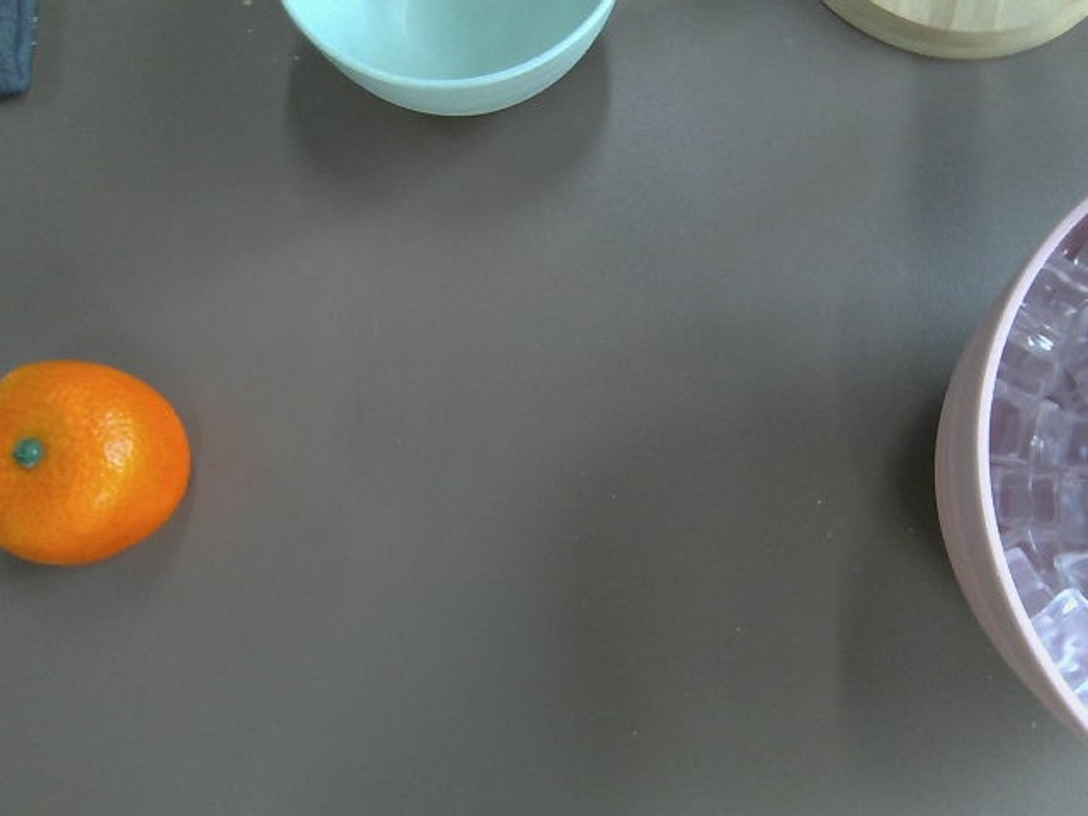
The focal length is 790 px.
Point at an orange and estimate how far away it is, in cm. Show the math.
Position in the image: (92, 441)
Edge pixels: (95, 364), (95, 560)
Apparent size = 560 - 364 = 196 px
True size ≈ 6.8 cm
Depth = focal length * true size / apparent size = 790 * 6.8 / 196 = 27.4 cm
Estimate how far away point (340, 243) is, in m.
0.325
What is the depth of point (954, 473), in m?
0.221
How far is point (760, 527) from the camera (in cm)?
30.1
